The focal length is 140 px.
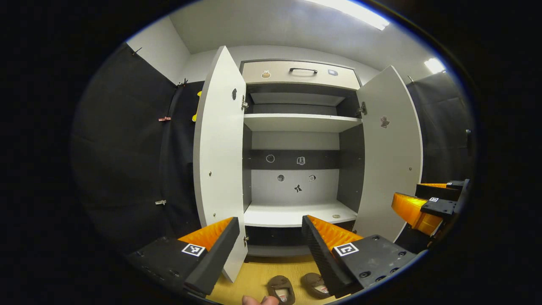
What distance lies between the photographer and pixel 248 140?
647mm

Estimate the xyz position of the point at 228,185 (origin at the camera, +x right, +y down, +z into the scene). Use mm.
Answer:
(-108, 91, 326)

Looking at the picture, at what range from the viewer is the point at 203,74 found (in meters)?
0.976

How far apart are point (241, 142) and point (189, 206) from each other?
848mm

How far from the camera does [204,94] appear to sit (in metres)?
0.204

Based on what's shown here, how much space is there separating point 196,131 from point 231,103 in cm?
18.2

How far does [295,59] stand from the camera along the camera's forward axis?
48.3cm

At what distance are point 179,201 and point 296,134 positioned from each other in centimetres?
101.6

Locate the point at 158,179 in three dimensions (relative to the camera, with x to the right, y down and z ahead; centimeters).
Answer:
(-84.0, 21.3, 73.4)

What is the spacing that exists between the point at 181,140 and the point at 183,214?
0.666 meters

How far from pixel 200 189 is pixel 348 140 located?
0.656 metres

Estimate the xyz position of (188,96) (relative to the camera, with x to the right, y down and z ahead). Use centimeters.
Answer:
(-71.9, -57.5, 92.5)

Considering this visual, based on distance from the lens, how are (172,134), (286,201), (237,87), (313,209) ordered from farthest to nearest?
(172,134)
(286,201)
(313,209)
(237,87)

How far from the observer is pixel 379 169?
0.338 m

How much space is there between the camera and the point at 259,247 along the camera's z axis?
0.477 metres

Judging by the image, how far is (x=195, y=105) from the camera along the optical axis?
3.088ft

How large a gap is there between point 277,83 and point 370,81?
376 mm

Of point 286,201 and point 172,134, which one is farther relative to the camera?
point 172,134

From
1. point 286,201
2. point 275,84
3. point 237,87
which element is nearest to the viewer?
point 237,87

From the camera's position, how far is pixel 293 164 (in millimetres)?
721

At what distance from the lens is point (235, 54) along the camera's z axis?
1001 millimetres

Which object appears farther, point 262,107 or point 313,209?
point 262,107

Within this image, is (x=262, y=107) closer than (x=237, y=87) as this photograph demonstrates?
No
